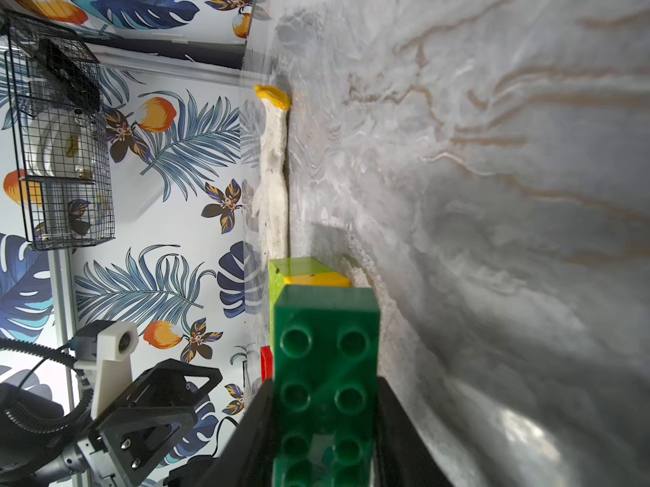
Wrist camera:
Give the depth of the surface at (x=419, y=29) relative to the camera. approximately 3.5 in
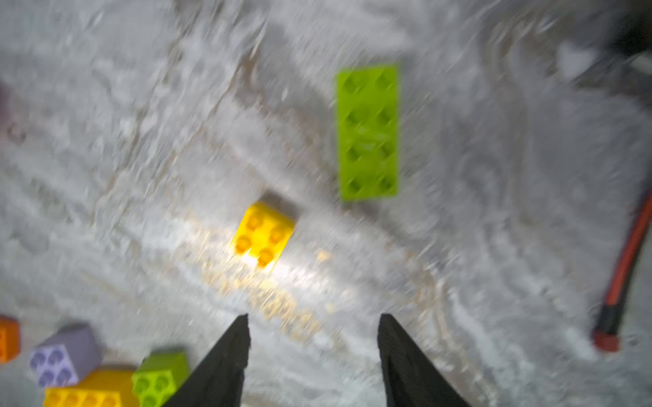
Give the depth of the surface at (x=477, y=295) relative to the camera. approximately 6.6 in
